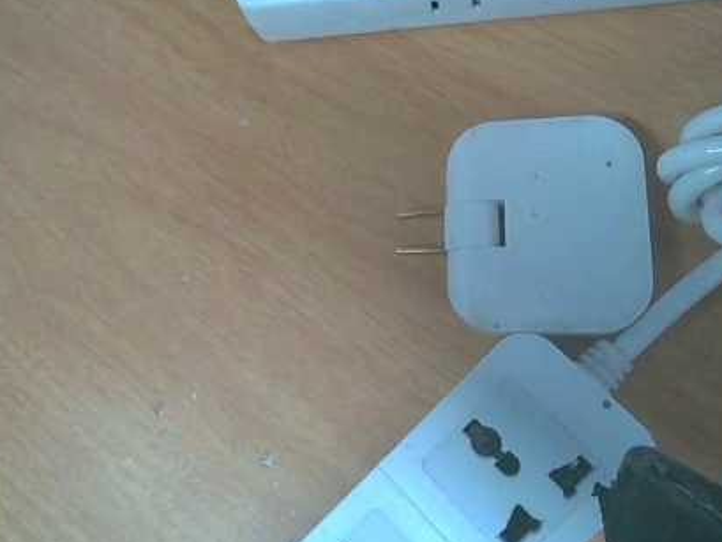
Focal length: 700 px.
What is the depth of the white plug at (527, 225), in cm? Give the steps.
True span ~ 5.7 cm
Edges: (443, 225), (650, 225)
Span in pixels = 650 - 443 = 207 px
Depth = focal length * true span / span in pixels = 700 * 5.7 / 207 = 19.3 cm
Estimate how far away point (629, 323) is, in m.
0.190
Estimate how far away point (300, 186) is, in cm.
24.3
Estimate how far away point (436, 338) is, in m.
0.219
